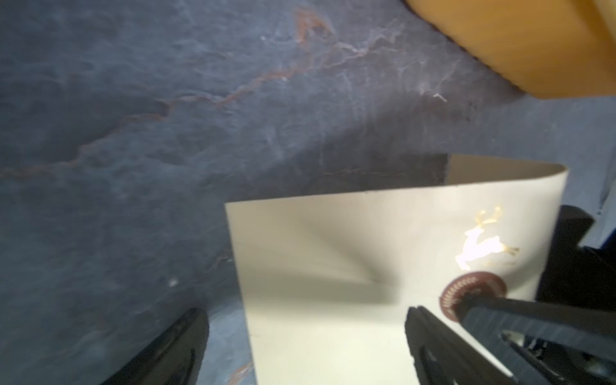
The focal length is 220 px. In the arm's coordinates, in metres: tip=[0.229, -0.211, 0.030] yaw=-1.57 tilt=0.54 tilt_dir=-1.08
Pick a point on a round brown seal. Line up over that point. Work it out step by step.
Round brown seal: pixel (478, 282)
Where the gripper would land: (293, 296)
Gap right in the picture ≈ 0.082 m
Gap up in the picture ≈ 0.005 m
Picture right, in the arm's axes = (cos(yaw), sin(yaw)) = (cos(-1.57), sin(-1.57)) = (0.001, -1.000)
Picture up, in the arm's axes = (-sin(yaw), cos(yaw)) = (1.000, 0.001)
Move = gap right × picture right + gap up × picture up = 0.082 × (0.001, -1.000) + 0.005 × (1.000, 0.001) = (0.005, -0.082) m
Target = tip + move = (0.229, -0.211) + (0.005, -0.082) = (0.234, -0.293) m
Length of the move = √(0.005² + (-0.082)²) = 0.082 m
Lined up already (within 0.02 m)? 0.082 ≥ 0.02, so no
